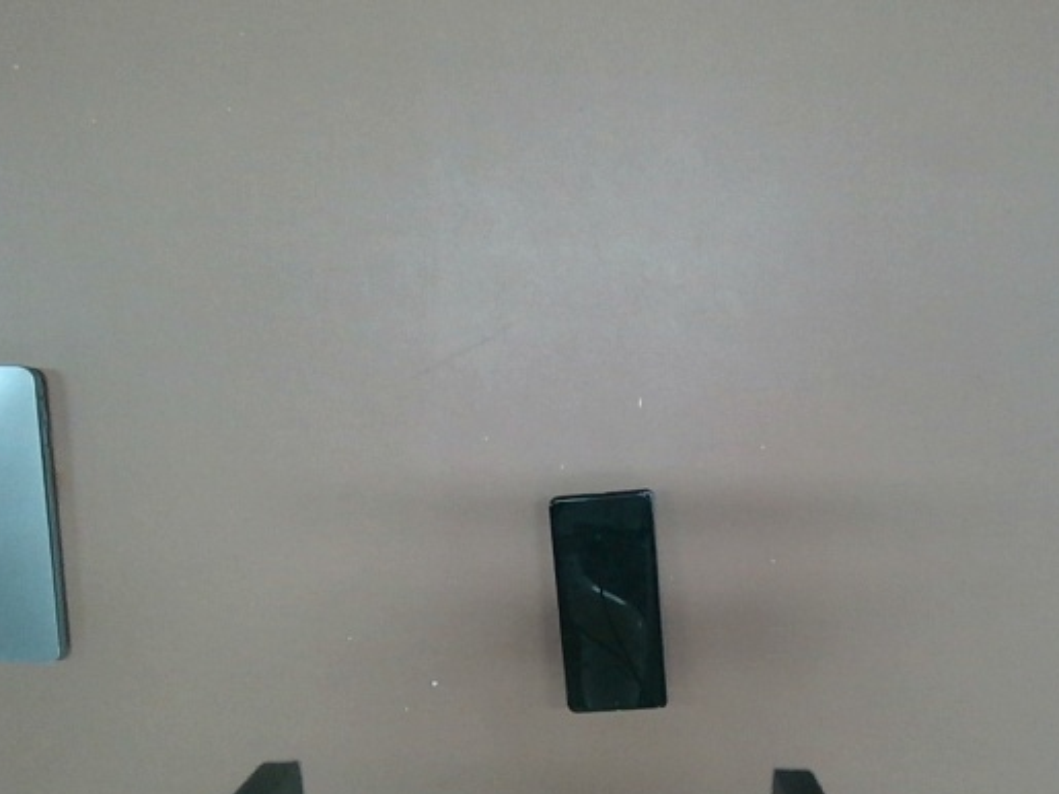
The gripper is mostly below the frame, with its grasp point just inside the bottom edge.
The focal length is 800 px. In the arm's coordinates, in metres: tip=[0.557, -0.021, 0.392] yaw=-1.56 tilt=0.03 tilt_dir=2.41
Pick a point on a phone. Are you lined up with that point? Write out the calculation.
Phone: pixel (603, 533)
Where the gripper would land: (588, 506)
Error right in the image ≈ 0.010 m
Error up in the image ≈ -0.018 m
Image right, in the arm's axes = (cos(yaw), sin(yaw)) = (cos(-1.56), sin(-1.56)) = (0.011, -1.000)
Image up, in the arm's axes = (-sin(yaw), cos(yaw)) = (1.000, 0.011)
Move = error right * image right + error up * image up = 0.010 * (0.011, -1.000) + (-0.018) * (1.000, 0.011) = (-0.018, -0.010) m
New position = tip + move = (0.557, -0.021) + (-0.018, -0.010) = (0.539, -0.031) m
Length of the move = sqrt((-0.018)^2 + (-0.010)^2) = 0.021 m
Lined up (within 0.02 m)? 0.021 >= 0.02, so no
